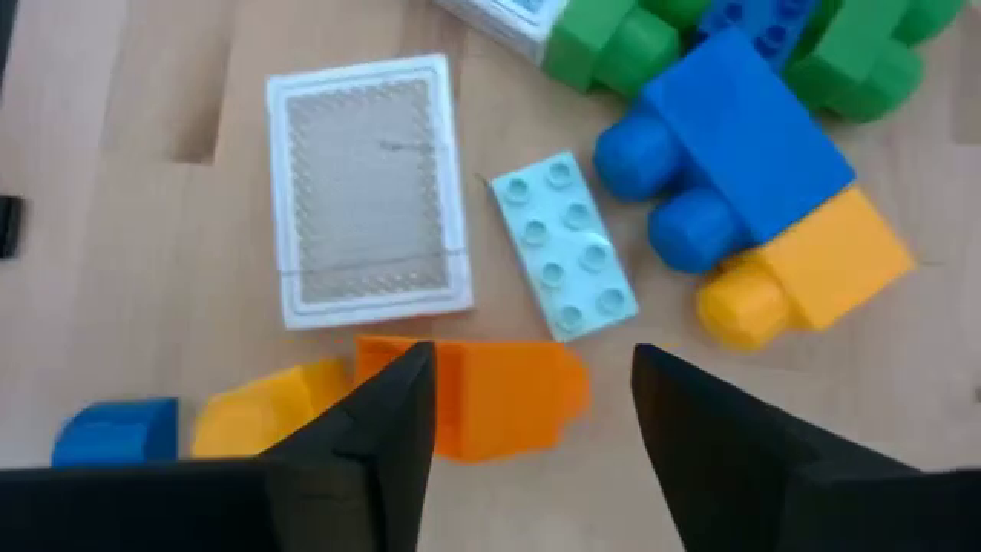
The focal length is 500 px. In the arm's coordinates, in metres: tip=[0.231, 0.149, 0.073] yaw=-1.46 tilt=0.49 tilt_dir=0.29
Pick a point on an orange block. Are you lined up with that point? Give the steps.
Orange block: at (498, 397)
Where the gripper would land: (541, 360)
Gap right in the image ≈ -0.012 m
Gap up in the image ≈ -0.010 m
Image right, in the arm's axes = (cos(yaw), sin(yaw)) = (cos(-1.46), sin(-1.46)) = (0.111, -0.994)
Image up, in the arm's axes = (-sin(yaw), cos(yaw)) = (0.994, 0.111)
Move = gap right · image right + gap up · image up = -0.012 · (0.111, -0.994) + (-0.010) · (0.994, 0.111) = (-0.011, 0.011) m
Goal = tip + move = (0.231, 0.149) + (-0.011, 0.011) = (0.220, 0.160) m
Distance to move = √((-0.011)² + 0.011²) = 0.016 m
Lined up (within 0.02 m)? 0.016 < 0.02, so yes
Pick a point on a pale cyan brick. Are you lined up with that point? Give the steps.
Pale cyan brick: at (563, 247)
Where the gripper would land: (541, 360)
Gap right in the image ≈ 0.007 m
Gap up in the image ≈ 0.037 m
Image right, in the arm's axes = (cos(yaw), sin(yaw)) = (cos(-1.46), sin(-1.46)) = (0.111, -0.994)
Image up, in the arm's axes = (-sin(yaw), cos(yaw)) = (0.994, 0.111)
Move = gap right · image right + gap up · image up = 0.007 · (0.111, -0.994) + 0.037 · (0.994, 0.111) = (0.038, -0.003) m
Goal = tip + move = (0.231, 0.149) + (0.038, -0.003) = (0.269, 0.146) m
Distance to move = √(0.038² + (-0.003)²) = 0.038 m
Lined up (within 0.02 m)? 0.038 ≥ 0.02, so no
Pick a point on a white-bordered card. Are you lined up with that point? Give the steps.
White-bordered card: at (370, 190)
Where the gripper would land: (541, 360)
Gap right in the image ≈ -0.057 m
Gap up in the image ≈ 0.056 m
Image right, in the arm's axes = (cos(yaw), sin(yaw)) = (cos(-1.46), sin(-1.46)) = (0.111, -0.994)
Image up, in the arm's axes = (-sin(yaw), cos(yaw)) = (0.994, 0.111)
Move = gap right · image right + gap up · image up = -0.057 · (0.111, -0.994) + 0.056 · (0.994, 0.111) = (0.049, 0.063) m
Goal = tip + move = (0.231, 0.149) + (0.049, 0.063) = (0.280, 0.212) m
Distance to move = √(0.049² + 0.063²) = 0.080 m
Lined up (within 0.02 m)? 0.080 ≥ 0.02, so no
